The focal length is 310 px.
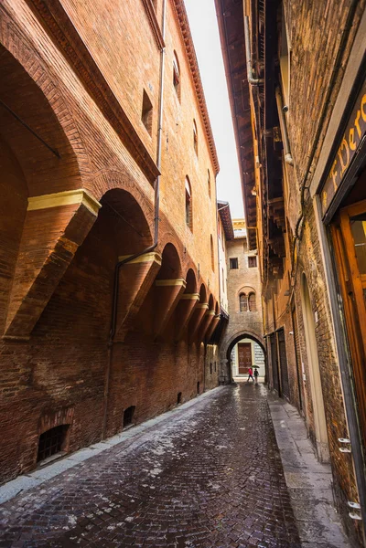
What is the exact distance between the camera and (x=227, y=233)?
26156 mm

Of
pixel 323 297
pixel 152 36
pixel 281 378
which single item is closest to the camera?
pixel 323 297

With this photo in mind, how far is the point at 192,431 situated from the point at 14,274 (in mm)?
5384

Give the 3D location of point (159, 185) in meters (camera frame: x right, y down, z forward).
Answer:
(-0.59, -2.25, 7.83)

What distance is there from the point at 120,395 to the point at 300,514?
4.66 m

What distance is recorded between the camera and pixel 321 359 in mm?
3660

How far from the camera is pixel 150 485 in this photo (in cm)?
401

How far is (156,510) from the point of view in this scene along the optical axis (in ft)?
10.9

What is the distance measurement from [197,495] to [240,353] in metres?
31.2

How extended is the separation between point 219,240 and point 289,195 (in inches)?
627

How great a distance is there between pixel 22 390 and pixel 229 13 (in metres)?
10.2

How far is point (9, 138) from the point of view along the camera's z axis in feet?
13.4

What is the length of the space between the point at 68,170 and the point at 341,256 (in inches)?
144

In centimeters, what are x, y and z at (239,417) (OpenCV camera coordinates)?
(167, 427, 910)

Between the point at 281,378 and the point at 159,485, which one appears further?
the point at 281,378

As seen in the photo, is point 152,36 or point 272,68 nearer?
point 272,68

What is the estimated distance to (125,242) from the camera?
23.1 feet

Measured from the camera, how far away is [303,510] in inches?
125

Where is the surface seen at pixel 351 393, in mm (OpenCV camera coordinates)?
(1278, 904, 2326)

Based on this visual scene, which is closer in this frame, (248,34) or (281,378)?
(248,34)

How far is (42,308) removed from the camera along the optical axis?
14.4ft

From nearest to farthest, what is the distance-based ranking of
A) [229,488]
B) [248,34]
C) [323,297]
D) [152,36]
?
1. [323,297]
2. [229,488]
3. [248,34]
4. [152,36]

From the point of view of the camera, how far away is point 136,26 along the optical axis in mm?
7273
